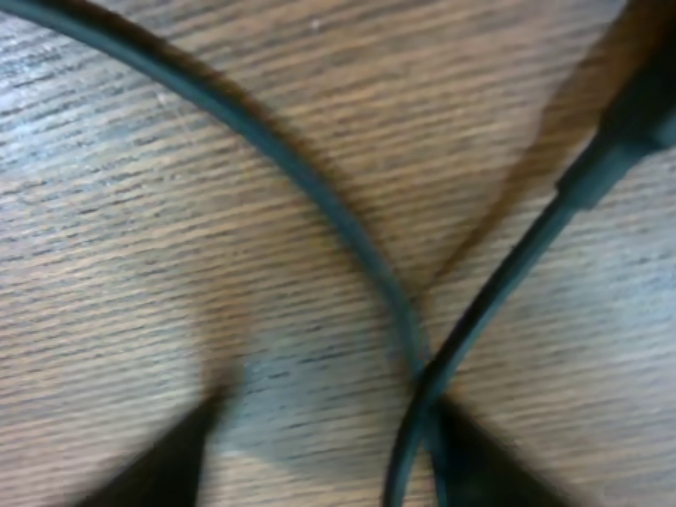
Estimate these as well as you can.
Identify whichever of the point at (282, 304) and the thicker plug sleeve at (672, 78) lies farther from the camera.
the point at (282, 304)
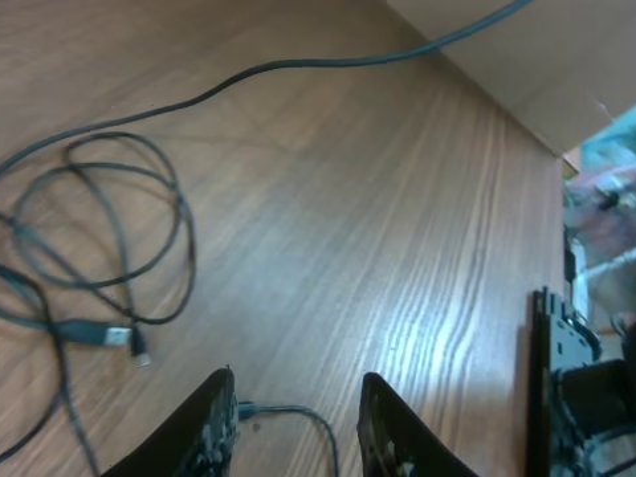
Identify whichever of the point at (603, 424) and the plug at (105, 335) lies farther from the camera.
the point at (603, 424)
